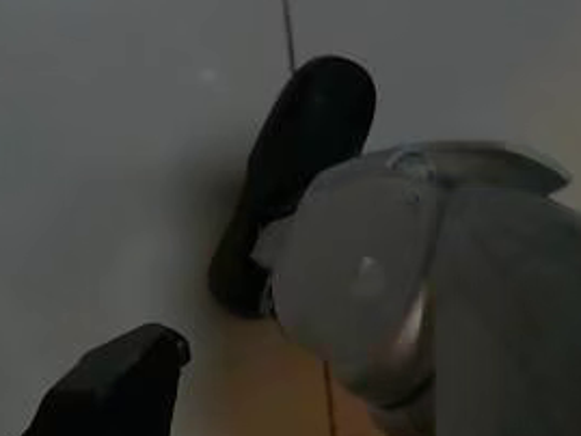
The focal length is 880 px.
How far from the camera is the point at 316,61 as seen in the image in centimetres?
58.2

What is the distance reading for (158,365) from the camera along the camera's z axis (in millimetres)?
105

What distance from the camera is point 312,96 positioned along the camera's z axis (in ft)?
1.820

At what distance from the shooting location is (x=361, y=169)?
0.284 m

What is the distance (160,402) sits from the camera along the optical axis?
4.09 inches

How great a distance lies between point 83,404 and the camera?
8.8cm

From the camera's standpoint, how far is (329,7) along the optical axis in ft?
2.001

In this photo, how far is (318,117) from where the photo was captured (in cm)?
54.4
